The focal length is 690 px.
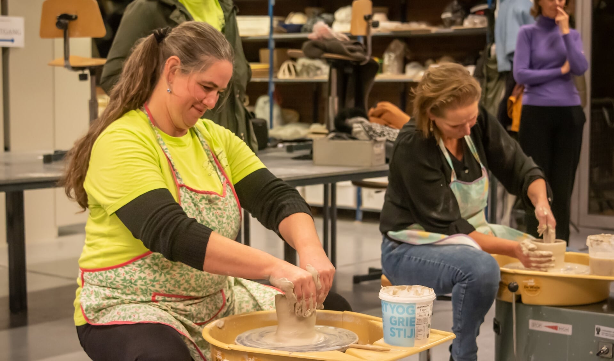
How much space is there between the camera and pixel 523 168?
8.03 ft

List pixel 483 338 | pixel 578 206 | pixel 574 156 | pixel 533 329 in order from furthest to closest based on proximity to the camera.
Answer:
pixel 578 206 > pixel 574 156 > pixel 483 338 > pixel 533 329

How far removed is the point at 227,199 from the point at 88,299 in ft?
1.22

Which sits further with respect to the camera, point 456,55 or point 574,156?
point 456,55

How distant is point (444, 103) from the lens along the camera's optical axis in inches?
85.0

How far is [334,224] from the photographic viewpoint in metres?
3.96

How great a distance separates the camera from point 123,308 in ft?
4.62

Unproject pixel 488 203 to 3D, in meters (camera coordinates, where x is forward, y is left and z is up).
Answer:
(4.79, -1.26, -0.16)

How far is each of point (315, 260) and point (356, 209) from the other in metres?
4.84

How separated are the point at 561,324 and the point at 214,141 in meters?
1.17

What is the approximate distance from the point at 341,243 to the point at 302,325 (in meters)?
3.75

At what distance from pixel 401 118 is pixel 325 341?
255cm

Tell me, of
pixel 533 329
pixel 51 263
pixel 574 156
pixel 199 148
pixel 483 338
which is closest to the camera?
pixel 199 148

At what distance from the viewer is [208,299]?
154cm

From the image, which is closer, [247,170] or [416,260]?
[247,170]

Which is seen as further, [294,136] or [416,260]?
[294,136]

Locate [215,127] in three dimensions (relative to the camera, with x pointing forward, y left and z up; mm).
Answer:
(1734, 230, 135)

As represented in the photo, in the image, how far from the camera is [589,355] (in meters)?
2.03

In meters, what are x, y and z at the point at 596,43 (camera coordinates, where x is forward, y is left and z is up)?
(5.55, -2.33, 1.10)

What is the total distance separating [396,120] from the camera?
379 cm

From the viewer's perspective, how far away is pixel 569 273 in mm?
2020

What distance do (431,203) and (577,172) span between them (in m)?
3.86

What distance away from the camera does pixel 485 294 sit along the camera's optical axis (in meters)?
2.03
